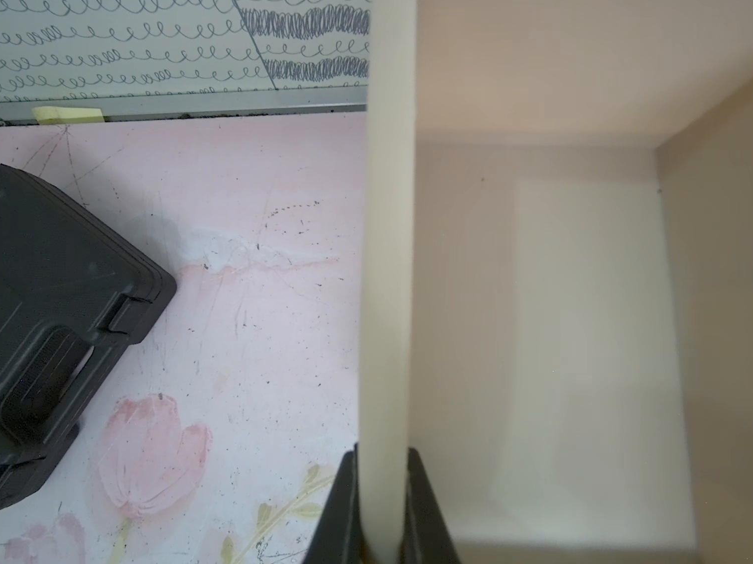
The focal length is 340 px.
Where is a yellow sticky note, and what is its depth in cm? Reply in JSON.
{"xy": [48, 114], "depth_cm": 38.2}
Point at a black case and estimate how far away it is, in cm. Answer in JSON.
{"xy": [34, 294], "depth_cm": 28.3}
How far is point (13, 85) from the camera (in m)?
0.372
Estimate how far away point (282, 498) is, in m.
0.317
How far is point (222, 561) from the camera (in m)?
0.312
